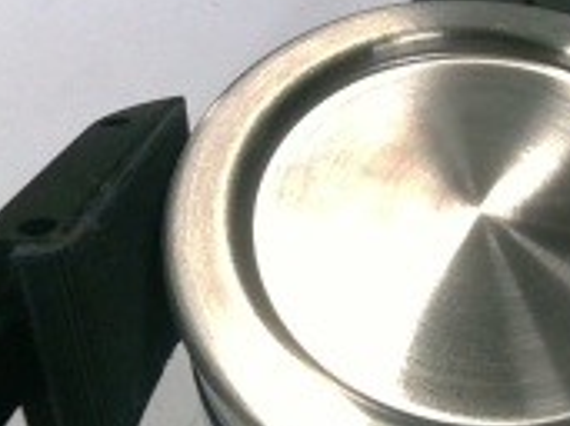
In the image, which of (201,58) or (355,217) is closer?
(355,217)

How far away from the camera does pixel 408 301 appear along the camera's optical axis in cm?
7.5

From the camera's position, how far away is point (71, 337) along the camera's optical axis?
0.078 metres

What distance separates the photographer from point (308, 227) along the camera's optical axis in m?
0.082

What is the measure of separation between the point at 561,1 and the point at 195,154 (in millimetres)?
67

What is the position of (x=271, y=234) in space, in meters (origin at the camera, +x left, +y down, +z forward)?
(0.001, 0.002, 0.083)

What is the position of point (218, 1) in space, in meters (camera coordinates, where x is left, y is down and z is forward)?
(0.028, -0.095, 0.334)

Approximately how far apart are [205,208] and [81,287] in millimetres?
15

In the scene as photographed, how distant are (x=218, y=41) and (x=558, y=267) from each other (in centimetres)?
26.4

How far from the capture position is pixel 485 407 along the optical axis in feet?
0.223

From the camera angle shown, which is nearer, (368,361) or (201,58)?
(368,361)

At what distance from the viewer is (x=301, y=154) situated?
88 mm

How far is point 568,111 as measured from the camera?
8.5 centimetres

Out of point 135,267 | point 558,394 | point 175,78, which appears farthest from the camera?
point 175,78

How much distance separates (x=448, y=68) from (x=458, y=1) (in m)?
0.011

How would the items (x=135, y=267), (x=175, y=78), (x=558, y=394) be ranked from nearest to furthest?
(x=558, y=394) < (x=135, y=267) < (x=175, y=78)

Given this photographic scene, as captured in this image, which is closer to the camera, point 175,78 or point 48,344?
point 48,344

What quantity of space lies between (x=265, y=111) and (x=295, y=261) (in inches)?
0.80

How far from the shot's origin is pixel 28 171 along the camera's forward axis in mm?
289

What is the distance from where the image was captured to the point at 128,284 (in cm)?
8.6

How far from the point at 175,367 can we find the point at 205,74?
5.01 inches

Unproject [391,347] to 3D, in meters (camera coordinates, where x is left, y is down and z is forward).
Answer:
(-0.011, 0.014, 0.073)

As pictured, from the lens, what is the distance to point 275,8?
32.9cm
